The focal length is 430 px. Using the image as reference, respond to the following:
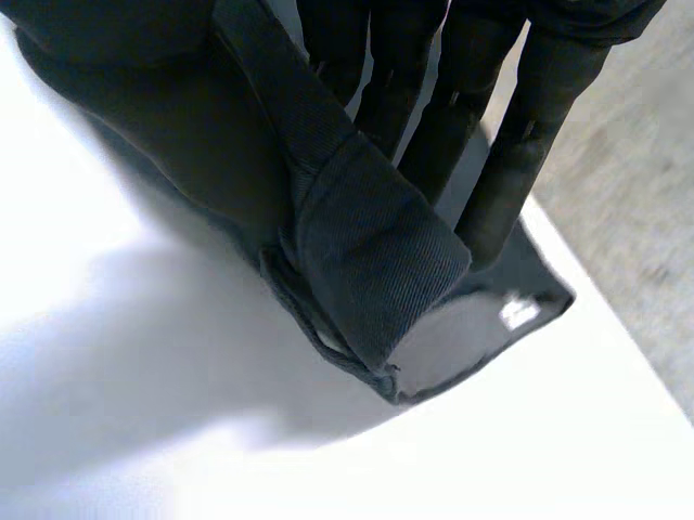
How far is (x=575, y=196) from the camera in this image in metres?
0.589

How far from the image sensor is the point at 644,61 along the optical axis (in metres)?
0.531

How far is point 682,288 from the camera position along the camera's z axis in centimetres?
51.5

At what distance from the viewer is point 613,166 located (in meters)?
0.558

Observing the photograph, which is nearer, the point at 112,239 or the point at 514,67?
the point at 112,239

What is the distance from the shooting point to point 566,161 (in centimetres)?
59.5

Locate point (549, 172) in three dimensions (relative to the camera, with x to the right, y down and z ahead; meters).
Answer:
(0.296, -0.120, 0.610)

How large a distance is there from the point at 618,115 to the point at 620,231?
151 mm

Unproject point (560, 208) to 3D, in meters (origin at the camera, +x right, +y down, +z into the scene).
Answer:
(0.307, -0.068, 0.602)

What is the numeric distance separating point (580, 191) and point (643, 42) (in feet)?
0.633

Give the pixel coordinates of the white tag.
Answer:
(519, 314)

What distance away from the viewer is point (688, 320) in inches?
20.19

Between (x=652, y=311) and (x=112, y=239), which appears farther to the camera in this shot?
(x=652, y=311)

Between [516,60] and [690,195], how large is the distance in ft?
0.973

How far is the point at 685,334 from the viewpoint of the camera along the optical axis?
51.5 centimetres

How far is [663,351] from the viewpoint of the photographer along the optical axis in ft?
1.740

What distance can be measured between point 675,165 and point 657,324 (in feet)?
0.649
